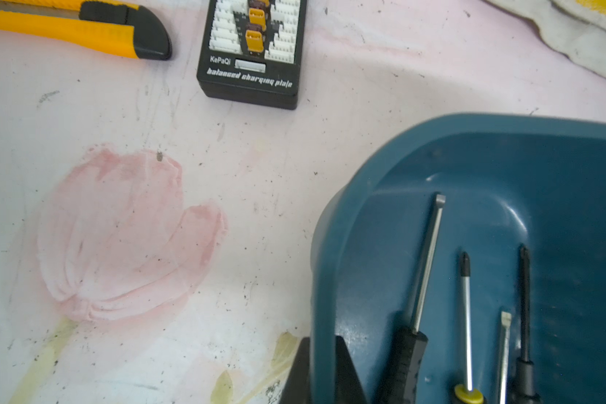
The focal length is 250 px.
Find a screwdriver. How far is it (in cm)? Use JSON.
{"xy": [395, 399], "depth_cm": 14.0}
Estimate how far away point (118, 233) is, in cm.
15.8
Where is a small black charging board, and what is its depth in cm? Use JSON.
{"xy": [254, 31], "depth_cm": 16.5}
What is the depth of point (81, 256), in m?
0.154
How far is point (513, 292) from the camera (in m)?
0.160
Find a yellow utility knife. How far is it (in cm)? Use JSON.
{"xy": [116, 28], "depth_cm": 16.1}
